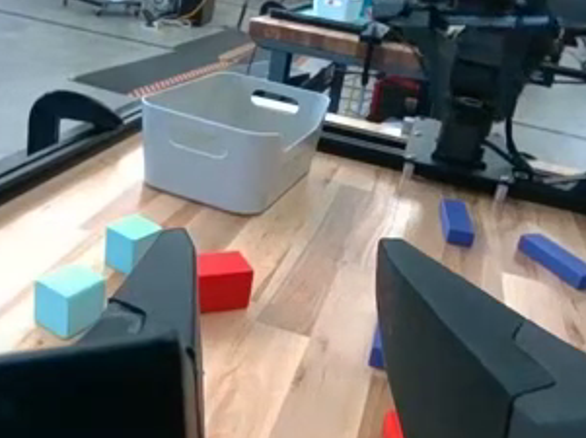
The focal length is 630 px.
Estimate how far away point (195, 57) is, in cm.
429.5
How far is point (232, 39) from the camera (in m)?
4.530
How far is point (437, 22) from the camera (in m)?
0.570
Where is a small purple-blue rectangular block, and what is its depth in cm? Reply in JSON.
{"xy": [575, 271], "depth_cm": 54.0}
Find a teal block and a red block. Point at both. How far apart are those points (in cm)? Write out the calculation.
Teal block: at (133, 232), depth ≈ 44.3 cm
Red block: at (224, 271), depth ≈ 41.6 cm
Gap in the image plane ≈ 7.0 cm
Depth gap = 44.3 - 41.6 = 2.7 cm
Straight-line distance = √(gap in the image plane² + depth gap²) = √(7.0² + 2.7²) = 7.5 cm
